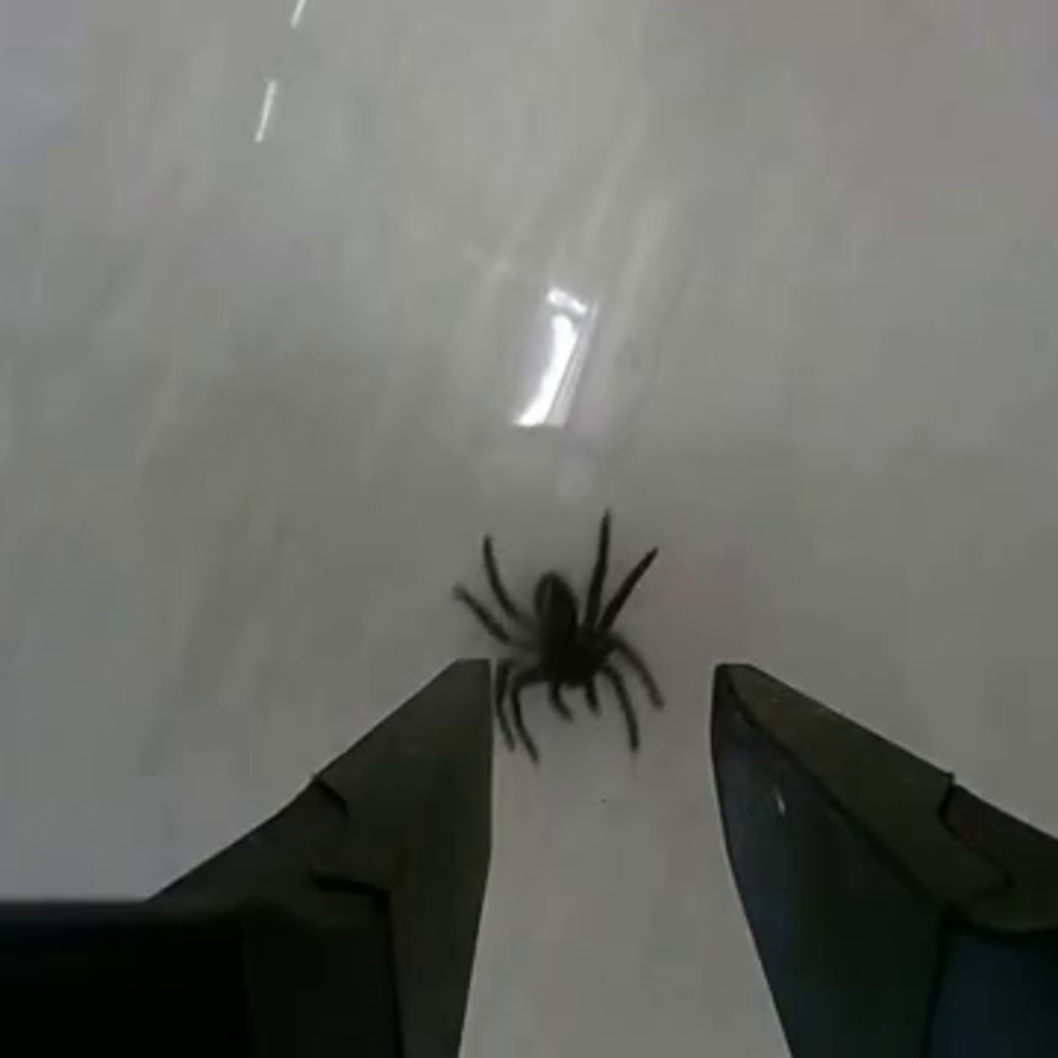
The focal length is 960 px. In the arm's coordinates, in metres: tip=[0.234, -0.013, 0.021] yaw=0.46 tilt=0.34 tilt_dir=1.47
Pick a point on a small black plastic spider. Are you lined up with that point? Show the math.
Small black plastic spider: pixel (565, 645)
Spot straight below the gripper: (558, 662)
Error right in the image ≈ 0.001 m
Error up in the image ≈ 0.003 m
Image right, in the arm's axes = (cos(yaw), sin(yaw)) = (cos(0.46), sin(0.46)) = (0.896, 0.444)
Image up, in the arm's axes = (-sin(yaw), cos(yaw)) = (-0.444, 0.896)
Move = error right · image right + error up · image up = 0.001 · (0.896, 0.444) + 0.003 · (-0.444, 0.896) = (0.000, 0.003) m
Target = tip + move = (0.234, -0.013) + (0.000, 0.003) = (0.234, -0.010) m
Length of the move = √(0.000² + 0.003²) = 0.003 m
Lined up (within 0.02 m)? 0.003 < 0.02, so yes
